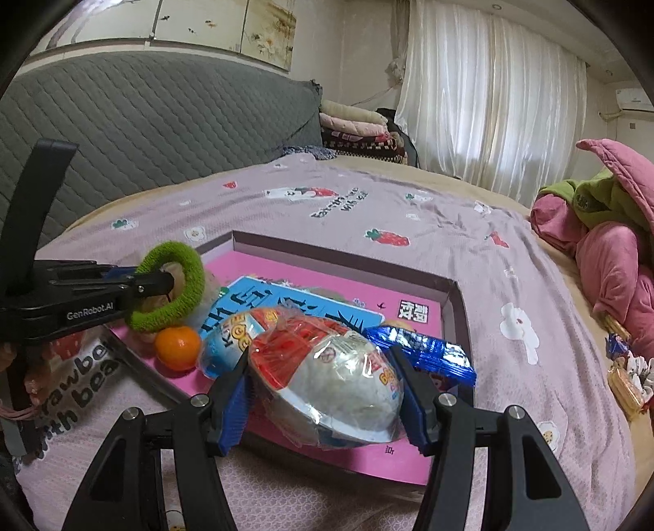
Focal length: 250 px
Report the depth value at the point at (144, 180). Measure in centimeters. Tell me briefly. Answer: The point at (144, 180) is at a depth of 60.1 cm.
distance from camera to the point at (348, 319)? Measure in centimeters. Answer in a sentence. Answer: The point at (348, 319) appears at a camera distance of 23.2 cm.
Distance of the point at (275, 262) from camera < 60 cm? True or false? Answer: True
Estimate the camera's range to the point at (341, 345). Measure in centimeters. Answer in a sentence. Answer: The point at (341, 345) appears at a camera distance of 9.1 cm.
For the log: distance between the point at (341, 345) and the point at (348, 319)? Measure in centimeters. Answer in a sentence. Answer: A straight line from the point at (341, 345) to the point at (348, 319) would be 14.3 cm long.
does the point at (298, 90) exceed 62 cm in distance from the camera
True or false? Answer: True
